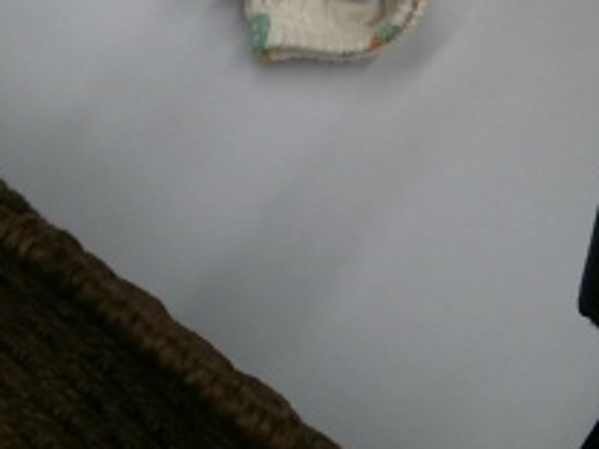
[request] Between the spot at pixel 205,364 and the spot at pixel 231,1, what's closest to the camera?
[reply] spot at pixel 205,364
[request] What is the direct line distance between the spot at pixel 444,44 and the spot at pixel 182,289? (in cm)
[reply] 14.1
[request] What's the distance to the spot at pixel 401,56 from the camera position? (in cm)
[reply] 25.0
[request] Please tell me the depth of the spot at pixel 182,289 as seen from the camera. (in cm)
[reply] 22.0
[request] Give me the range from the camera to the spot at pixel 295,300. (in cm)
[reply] 22.4
